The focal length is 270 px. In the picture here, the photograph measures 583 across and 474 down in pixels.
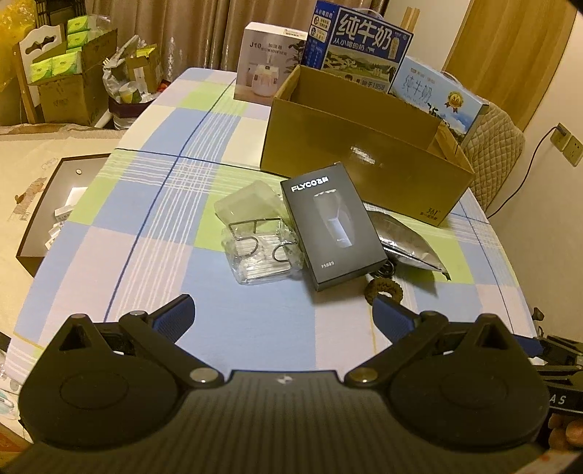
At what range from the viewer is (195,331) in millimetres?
246

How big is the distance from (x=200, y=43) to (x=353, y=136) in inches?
57.76

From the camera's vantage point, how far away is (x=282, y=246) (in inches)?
12.19

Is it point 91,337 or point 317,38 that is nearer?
point 91,337

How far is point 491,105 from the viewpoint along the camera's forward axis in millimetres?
664

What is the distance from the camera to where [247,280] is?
11.71 inches

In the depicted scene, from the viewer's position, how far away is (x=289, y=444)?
39 mm

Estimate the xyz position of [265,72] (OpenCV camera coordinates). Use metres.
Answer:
(-0.040, -0.347, 0.525)

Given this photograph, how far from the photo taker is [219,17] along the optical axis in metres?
1.116

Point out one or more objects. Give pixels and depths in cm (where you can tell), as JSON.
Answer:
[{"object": "open cardboard box", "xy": [364, 153], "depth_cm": 36.9}, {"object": "checked tablecloth", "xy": [153, 233], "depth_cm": 30.9}, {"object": "silver foil pouch", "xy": [408, 244], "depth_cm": 32.2}, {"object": "black FLYCO shaver box", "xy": [333, 226], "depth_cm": 28.2}, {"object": "brown hair tie", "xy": [382, 290]}, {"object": "open dark box", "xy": [47, 212]}]

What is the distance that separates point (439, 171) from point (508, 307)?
0.937 ft

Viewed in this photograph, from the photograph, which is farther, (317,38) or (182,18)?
(182,18)

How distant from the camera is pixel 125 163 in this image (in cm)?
37.6

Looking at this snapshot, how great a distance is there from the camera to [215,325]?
25.5 cm

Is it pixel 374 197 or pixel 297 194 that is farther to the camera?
pixel 374 197

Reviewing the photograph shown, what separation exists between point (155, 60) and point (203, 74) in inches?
19.00

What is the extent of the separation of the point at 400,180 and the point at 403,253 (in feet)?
0.432

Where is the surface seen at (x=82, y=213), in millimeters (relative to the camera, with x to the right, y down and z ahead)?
(-277, -24, 298)
